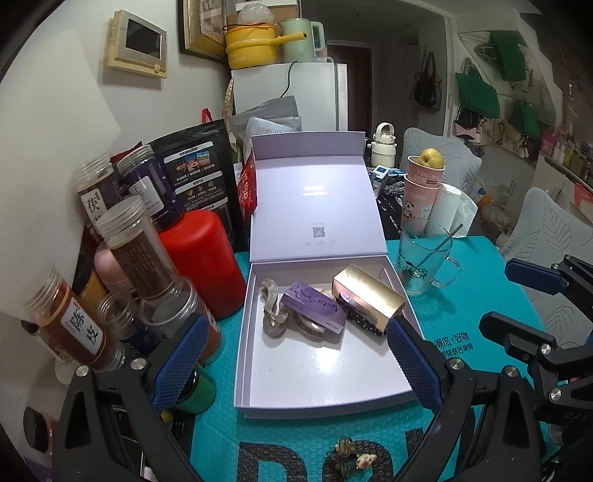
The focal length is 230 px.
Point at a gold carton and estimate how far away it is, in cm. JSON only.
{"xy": [377, 300], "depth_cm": 27.8}
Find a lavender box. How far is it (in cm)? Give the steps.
Location: (303, 298)
Opposite edges: (287, 289), (345, 322)
Apparent size = sqrt((345 - 287)**2 + (322 - 289)**2) = 67 px
True size ~ 8.8 cm
Distance from the camera = focal length * true size / apparent size = 230 * 8.8 / 67 = 30.2 cm
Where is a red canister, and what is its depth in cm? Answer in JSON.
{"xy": [196, 243], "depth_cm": 26.1}
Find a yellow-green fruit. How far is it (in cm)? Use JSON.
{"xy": [431, 158], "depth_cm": 36.9}
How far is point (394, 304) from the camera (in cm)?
27.0
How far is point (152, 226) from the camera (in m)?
0.20
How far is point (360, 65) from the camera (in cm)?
266.0
